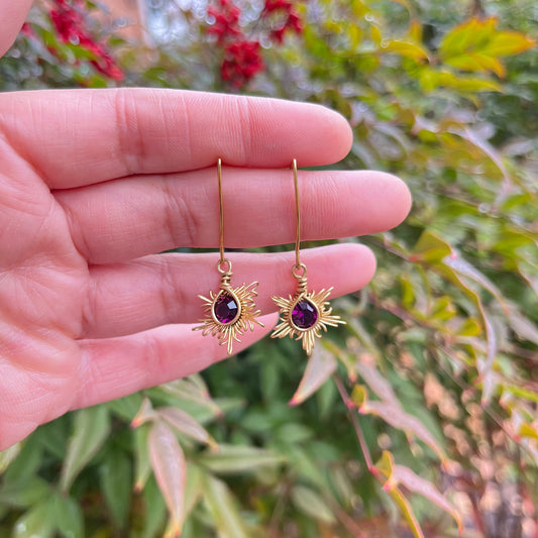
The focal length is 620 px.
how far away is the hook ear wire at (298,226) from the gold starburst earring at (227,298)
0.023 m
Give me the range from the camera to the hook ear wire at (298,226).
0.134 m
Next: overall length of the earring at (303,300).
0.044 m
